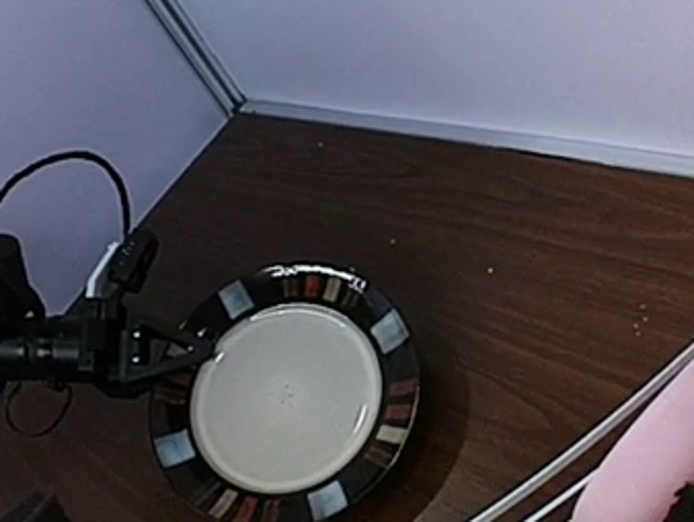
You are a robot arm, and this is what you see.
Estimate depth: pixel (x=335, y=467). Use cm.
48.9cm

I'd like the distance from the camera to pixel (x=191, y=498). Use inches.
19.7in

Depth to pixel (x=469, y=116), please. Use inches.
28.0in

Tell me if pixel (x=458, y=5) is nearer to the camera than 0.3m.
No

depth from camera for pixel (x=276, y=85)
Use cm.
90.5cm

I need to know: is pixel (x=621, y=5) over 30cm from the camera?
Yes

